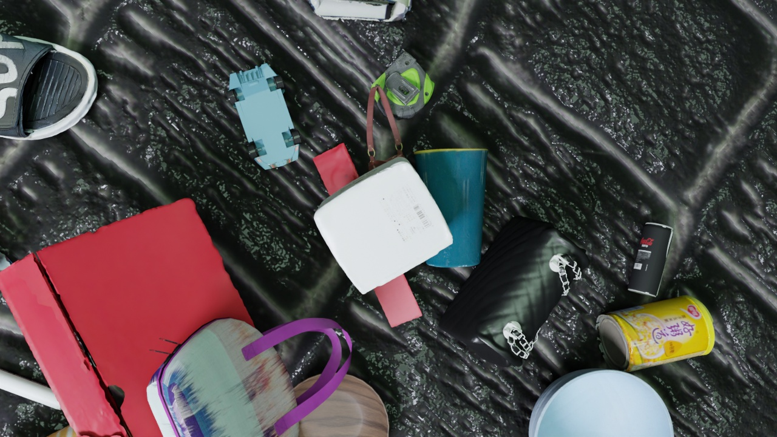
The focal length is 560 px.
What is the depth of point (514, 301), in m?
0.515
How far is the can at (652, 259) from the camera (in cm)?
63.6
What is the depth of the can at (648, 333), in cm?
61.7
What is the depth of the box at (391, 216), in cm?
55.7
